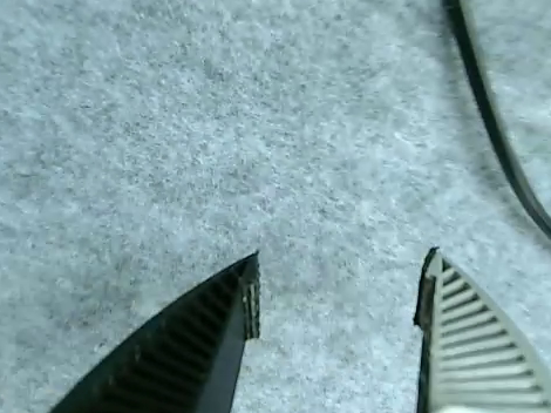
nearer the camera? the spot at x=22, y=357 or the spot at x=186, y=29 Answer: The spot at x=186, y=29
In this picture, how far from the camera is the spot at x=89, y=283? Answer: Roughly 17.5 centimeters
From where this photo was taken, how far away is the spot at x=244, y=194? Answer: Roughly 15.5 centimeters
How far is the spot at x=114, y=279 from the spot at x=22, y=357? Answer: Roughly 5.4 centimeters
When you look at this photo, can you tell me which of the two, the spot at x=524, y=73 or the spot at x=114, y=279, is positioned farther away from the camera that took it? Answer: The spot at x=114, y=279
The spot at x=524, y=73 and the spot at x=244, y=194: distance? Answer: Roughly 8.1 centimeters
